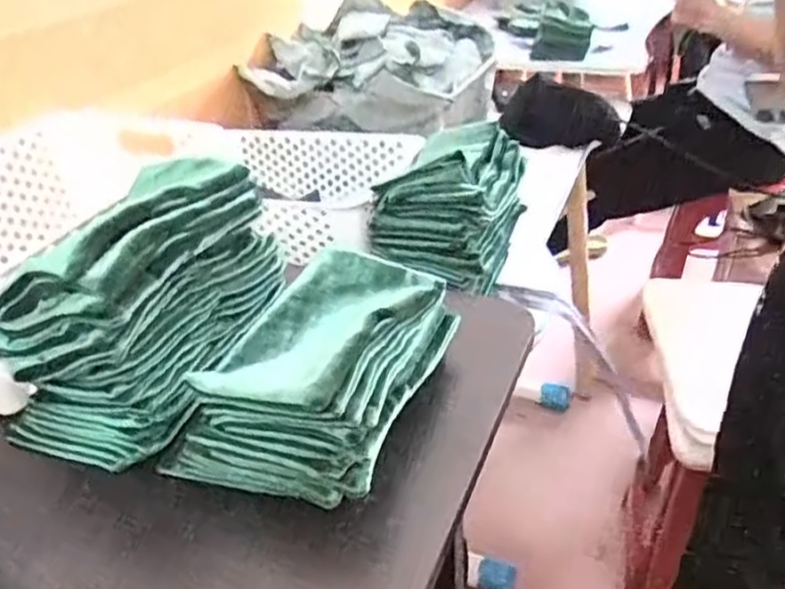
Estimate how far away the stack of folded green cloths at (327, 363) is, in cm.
45.9
